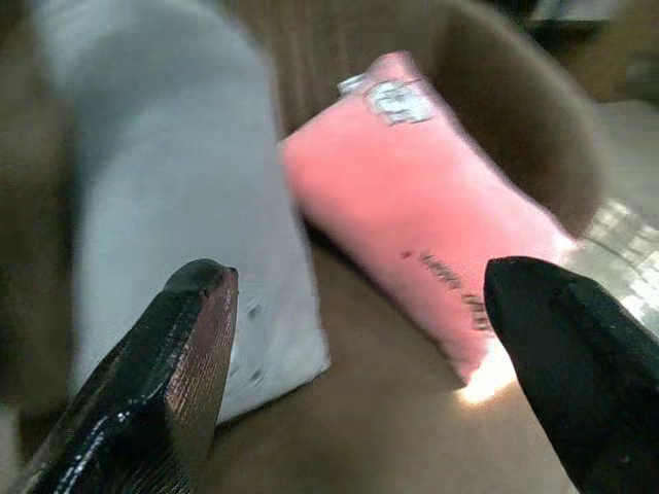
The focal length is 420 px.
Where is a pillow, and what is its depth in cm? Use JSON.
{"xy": [387, 175], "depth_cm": 49.8}
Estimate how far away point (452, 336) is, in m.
0.481
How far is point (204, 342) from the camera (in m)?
0.074
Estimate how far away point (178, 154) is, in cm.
34.6
